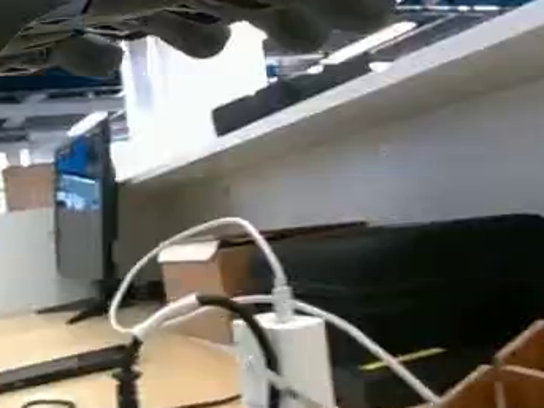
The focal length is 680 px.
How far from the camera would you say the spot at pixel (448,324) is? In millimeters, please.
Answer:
It's 560 mm away.
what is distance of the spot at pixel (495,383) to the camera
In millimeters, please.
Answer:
Depth: 214 mm.
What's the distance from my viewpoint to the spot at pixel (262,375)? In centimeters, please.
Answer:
35.3 cm from the camera.
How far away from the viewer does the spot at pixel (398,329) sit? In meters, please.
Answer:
Roughly 0.542 m from the viewpoint.
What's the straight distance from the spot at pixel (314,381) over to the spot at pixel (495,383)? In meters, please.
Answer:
I get 0.147 m.
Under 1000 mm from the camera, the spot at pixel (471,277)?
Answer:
yep
